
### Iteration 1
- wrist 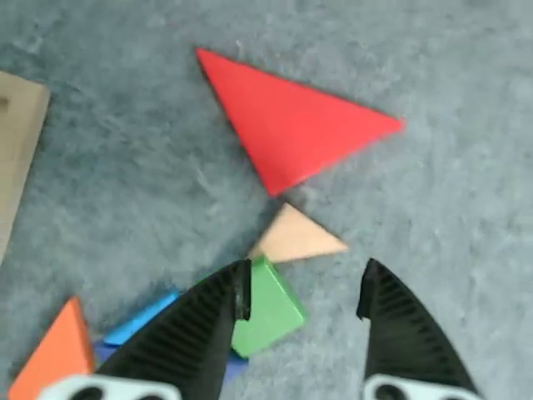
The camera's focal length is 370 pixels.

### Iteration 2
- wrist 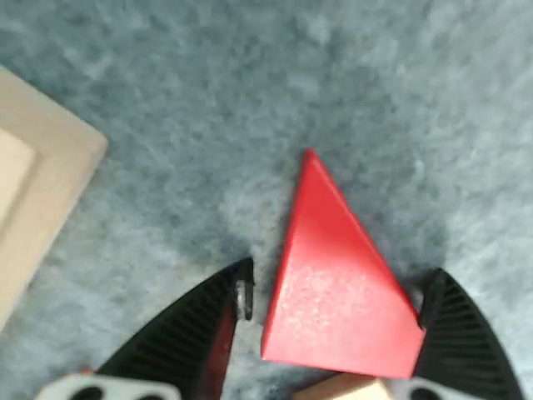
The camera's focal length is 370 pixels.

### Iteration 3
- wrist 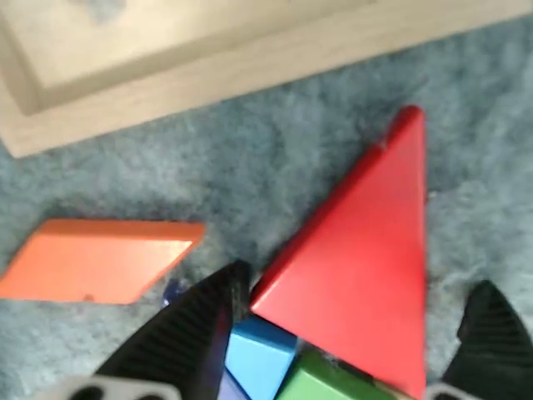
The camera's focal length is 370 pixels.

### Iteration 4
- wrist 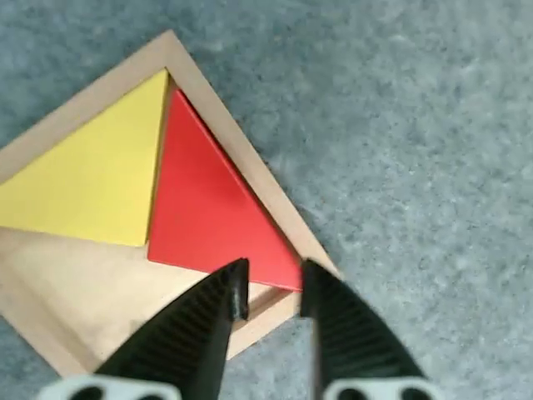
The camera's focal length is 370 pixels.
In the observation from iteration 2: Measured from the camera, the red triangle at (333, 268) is 4.1in away.
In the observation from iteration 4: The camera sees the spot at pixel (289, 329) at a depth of 6.8in.
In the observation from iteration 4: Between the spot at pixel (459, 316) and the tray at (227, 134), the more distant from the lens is the spot at pixel (459, 316).
